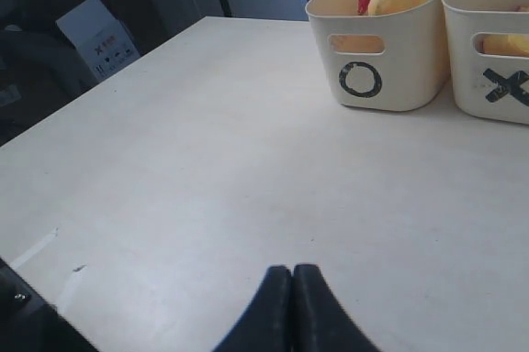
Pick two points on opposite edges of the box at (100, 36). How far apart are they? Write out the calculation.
Real span: about 20.3 cm
Endpoints: (78, 53), (120, 22)
Apparent span = sqrt((120 - 78)^2 + (53 - 22)^2) = 52 px
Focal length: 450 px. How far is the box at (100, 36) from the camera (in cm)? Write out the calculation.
Distance from the camera = focal length * real span / apparent span = 450 * 20.3 / 52 = 175.7 cm
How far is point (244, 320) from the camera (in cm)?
8.8
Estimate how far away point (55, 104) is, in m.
1.84
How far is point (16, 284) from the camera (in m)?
0.55
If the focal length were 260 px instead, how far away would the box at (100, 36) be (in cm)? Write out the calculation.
Distance from the camera = focal length * real span / apparent span = 260 * 20.3 / 52 = 101.5 cm
